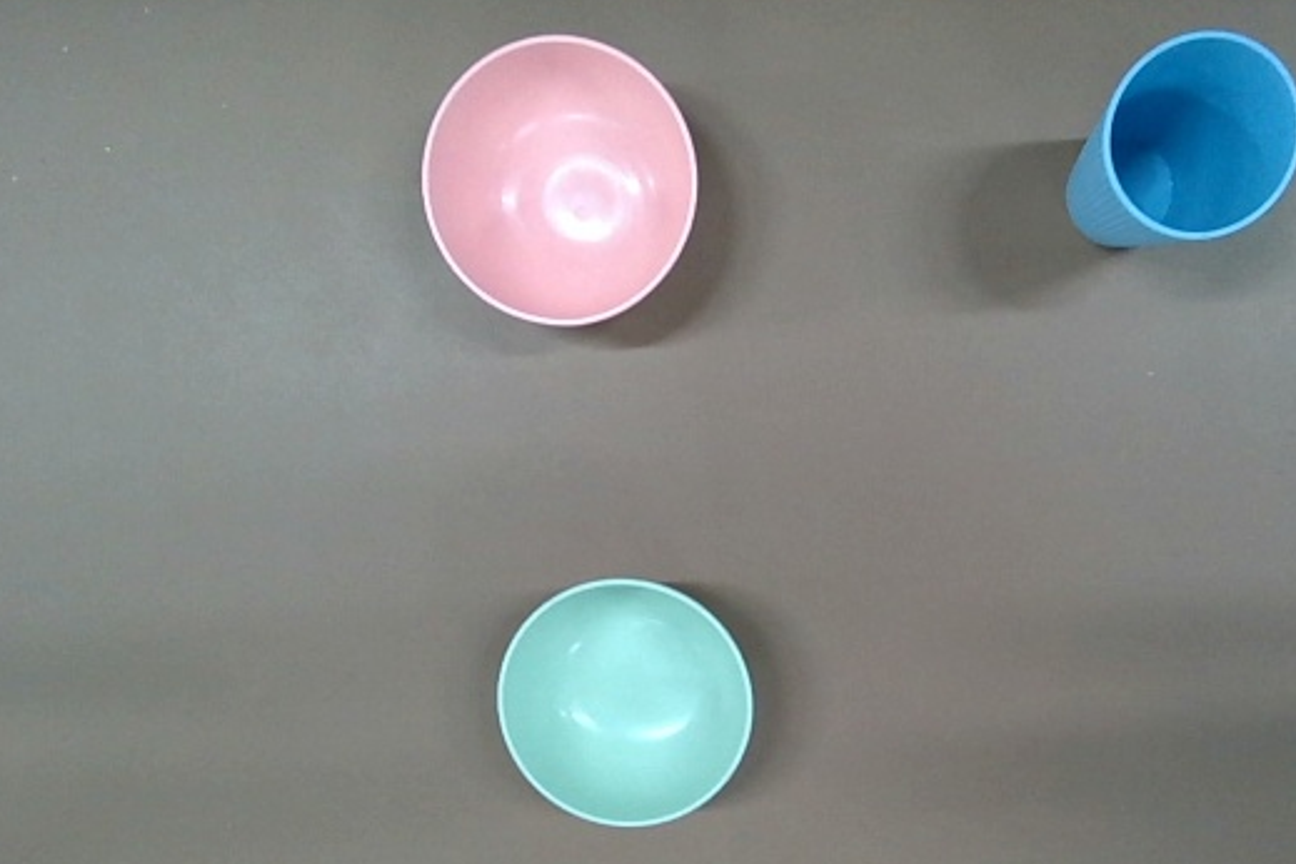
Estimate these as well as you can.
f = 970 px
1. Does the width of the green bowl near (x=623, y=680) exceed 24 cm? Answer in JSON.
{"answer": false}
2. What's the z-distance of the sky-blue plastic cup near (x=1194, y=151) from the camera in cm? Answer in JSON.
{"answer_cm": 47.0}
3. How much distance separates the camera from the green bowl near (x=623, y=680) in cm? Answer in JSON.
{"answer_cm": 55.1}
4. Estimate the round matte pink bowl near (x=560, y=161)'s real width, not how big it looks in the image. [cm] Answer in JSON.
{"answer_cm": 13.5}
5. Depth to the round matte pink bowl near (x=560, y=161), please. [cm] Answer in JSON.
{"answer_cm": 50.5}
